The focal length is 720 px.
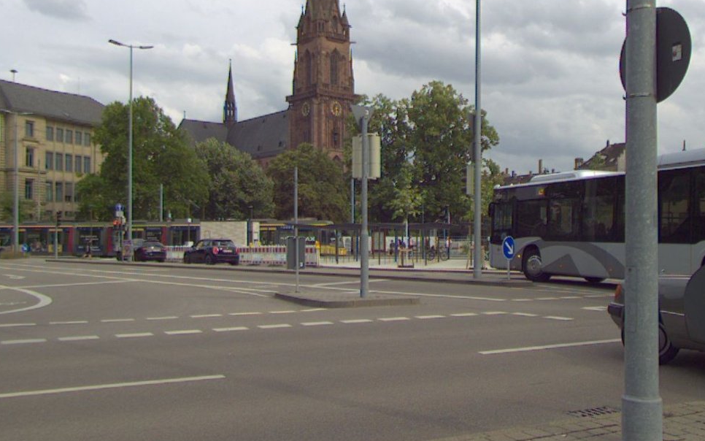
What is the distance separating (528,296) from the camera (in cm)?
1431

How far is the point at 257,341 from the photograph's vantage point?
29.2 feet

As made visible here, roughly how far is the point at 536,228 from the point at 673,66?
56.3 feet

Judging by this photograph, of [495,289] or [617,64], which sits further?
[495,289]

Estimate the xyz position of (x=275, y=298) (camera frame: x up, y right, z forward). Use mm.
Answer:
(-1561, -1587, 14846)

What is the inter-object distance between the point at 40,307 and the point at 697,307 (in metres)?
11.7

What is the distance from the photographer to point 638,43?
4.54 m

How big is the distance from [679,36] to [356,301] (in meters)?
9.36

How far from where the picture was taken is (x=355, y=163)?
47.8 feet

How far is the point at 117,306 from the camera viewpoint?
13.4 meters

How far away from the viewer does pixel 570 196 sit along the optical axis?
66.9ft

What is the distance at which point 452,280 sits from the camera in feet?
63.6

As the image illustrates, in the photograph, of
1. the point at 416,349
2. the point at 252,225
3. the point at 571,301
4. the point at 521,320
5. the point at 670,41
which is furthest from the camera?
the point at 252,225

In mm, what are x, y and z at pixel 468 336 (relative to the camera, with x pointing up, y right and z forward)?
(-1464, 1526, 9452)

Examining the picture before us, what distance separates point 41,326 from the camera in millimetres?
10017

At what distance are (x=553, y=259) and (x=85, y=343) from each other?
578 inches

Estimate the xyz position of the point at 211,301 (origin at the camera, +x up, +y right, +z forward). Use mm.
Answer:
(-1562, -2806, 14293)

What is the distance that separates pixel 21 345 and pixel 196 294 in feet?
27.1

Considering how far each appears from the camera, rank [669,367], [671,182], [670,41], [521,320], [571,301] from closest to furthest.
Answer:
[670,41], [669,367], [521,320], [571,301], [671,182]

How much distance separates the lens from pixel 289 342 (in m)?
8.88

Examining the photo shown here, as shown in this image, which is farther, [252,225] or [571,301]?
[252,225]

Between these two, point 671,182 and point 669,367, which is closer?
point 669,367

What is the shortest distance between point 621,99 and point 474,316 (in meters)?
7.08
